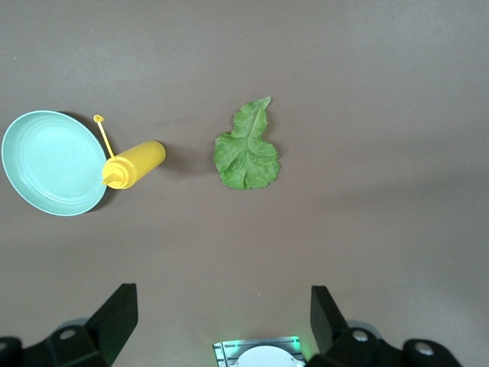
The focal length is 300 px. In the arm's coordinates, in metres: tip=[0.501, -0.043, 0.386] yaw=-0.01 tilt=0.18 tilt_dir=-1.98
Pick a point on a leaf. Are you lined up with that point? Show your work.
Leaf: at (245, 158)
Where the gripper would land: (252, 159)
Gap right in the picture ≈ -0.012 m
Gap up in the picture ≈ 0.002 m
Picture right, in the arm's axes = (cos(yaw), sin(yaw)) = (cos(-0.01), sin(-0.01)) = (1.000, -0.010)
Picture up, in the arm's axes = (-sin(yaw), cos(yaw)) = (0.010, 1.000)
Move = gap right * picture right + gap up * picture up = -0.012 * (1.000, -0.010) + 0.002 * (0.010, 1.000) = (-0.012, 0.002) m
Target = tip + move = (0.501, -0.043) + (-0.012, 0.002) = (0.489, -0.041) m
Distance to move = sqrt((-0.012)^2 + 0.002^2) = 0.012 m
Lined up (within 0.02 m)? 0.012 < 0.02, so yes
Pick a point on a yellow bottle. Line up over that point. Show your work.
Yellow bottle: at (124, 168)
Where the gripper would land: (252, 159)
Gap right in the picture ≈ -0.168 m
Gap up in the picture ≈ 0.014 m, after correcting for the viewing angle (in raw pixels, the point is below the landing spot)
Picture right, in the arm's axes = (cos(yaw), sin(yaw)) = (cos(-0.01), sin(-0.01)) = (1.000, -0.010)
Picture up, in the arm's axes = (-sin(yaw), cos(yaw)) = (0.010, 1.000)
Move = gap right * picture right + gap up * picture up = -0.168 * (1.000, -0.010) + 0.014 * (0.010, 1.000) = (-0.168, 0.016) m
Target = tip + move = (0.501, -0.043) + (-0.168, 0.016) = (0.333, -0.027) m
Distance to move = sqrt((-0.168)^2 + 0.016^2) = 0.169 m
Lined up before the move (within 0.02 m)? 0.169 >= 0.02, so no
